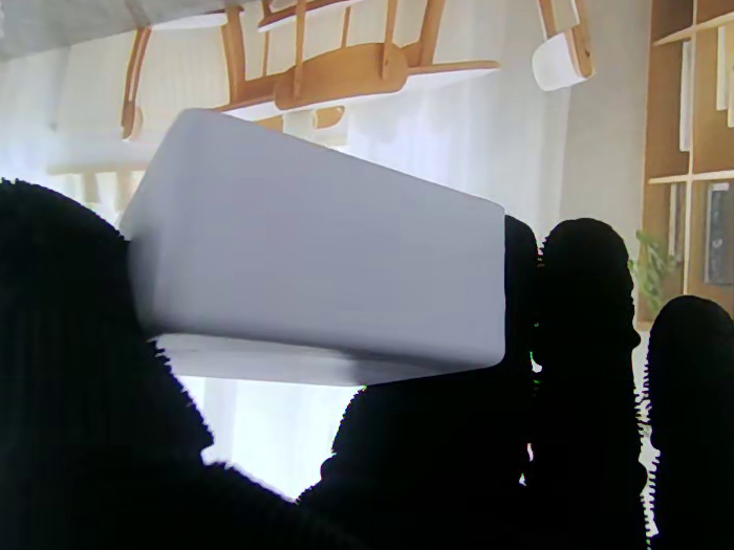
Input: Pixel <43, 78> nearer to the lens than pixel <585, 110>? Write 1 for yes and 0 for no.
Output: 0
Input: Not the pixel distance, the real one: how far is pixel <555, 4> from pixel <721, 240> (centimeters)?
Output: 24.8 cm.
Input: How far does the camera sit from pixel <732, 175> (centimeters)?
Output: 38.8 cm.
Input: How far is pixel <721, 240> from where the picture was taken (centimeters)?
Output: 38.7 cm.
